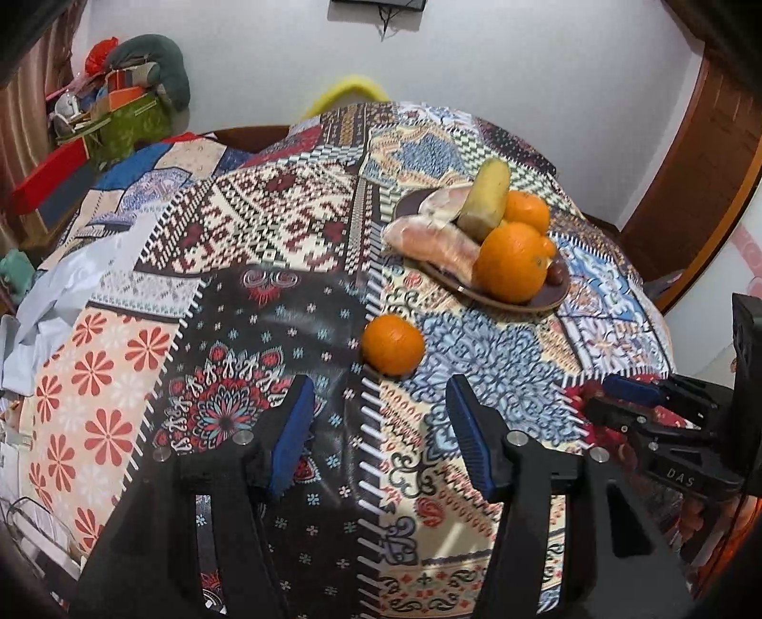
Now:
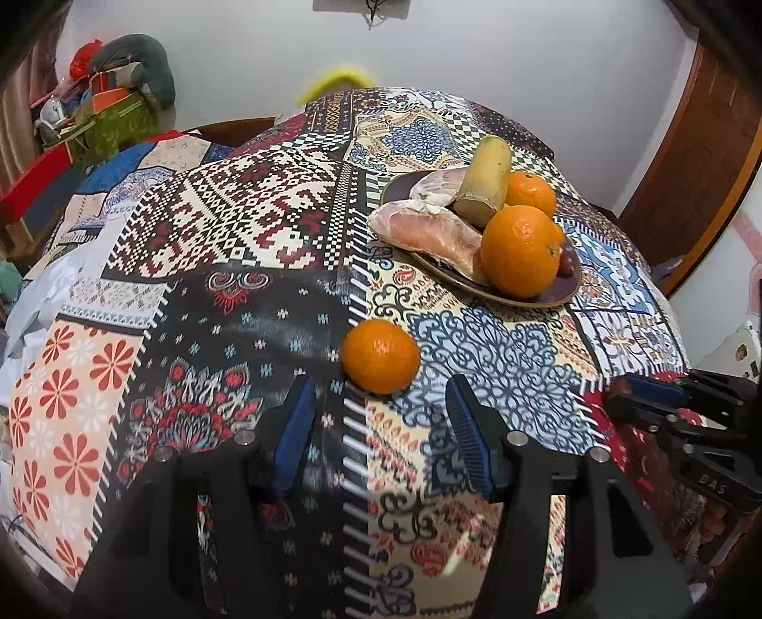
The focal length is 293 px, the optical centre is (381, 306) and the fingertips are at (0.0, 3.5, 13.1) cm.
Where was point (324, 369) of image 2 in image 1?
[345, 354]
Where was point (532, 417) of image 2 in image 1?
[517, 402]
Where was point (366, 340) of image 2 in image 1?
[381, 331]
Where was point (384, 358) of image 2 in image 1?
[396, 344]
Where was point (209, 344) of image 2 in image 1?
[246, 330]
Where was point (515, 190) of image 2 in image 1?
[511, 208]
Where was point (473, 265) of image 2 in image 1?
[472, 273]
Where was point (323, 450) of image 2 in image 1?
[345, 418]
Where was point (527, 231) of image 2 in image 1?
[519, 245]
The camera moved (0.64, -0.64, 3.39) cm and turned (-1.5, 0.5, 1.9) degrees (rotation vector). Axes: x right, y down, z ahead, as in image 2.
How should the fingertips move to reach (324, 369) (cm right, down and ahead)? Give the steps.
Match in image 1: (345, 354)
Lens distortion: small
With the camera's turn undone = (345, 354) rotated by (1.5, -0.5, -1.9) degrees = (344, 347)
Disparity in y = 347 - 369 = -22 px
Pixels from centre = 347 - 306 = 41 px
Depth = (focal length × move down - pixels from centre × move ahead) / disparity = (293 × (-0.64) - 41 × 3.39) / (-22) = (-187.52 - 138.99) / (-22) = -326.51 / (-22) = 14.8 cm
Right of the camera = (x - centre x) × depth / focal length = (324 - 381) × 14.8 / 293 = -2.9 cm
Down from the camera = (y - centre y) × depth / focal length = (369 - 306) × 14.8 / 293 = 3.2 cm
Offset = (right, down, depth) - fingertips = (-2.9, 3.2, 14.8) - (0.0, 3.5, 13.1) = (-2.9, -0.3, 1.7) cm
Is that point where the fingertips would close? no
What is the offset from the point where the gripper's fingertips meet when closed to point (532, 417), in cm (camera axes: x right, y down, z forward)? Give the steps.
Match in image 1: (517, 402)
Lens distortion: too large to triangulate
Depth ≈ 13.8 cm
Right of the camera ≈ 8.3 cm
Down from the camera ≈ 6.1 cm
Offset = (right, down, depth) - fingertips = (8.3, 6.1, 13.8) - (0.0, 3.5, 13.1) = (8.3, 2.6, 0.7) cm
Is that point where the fingertips would close? no
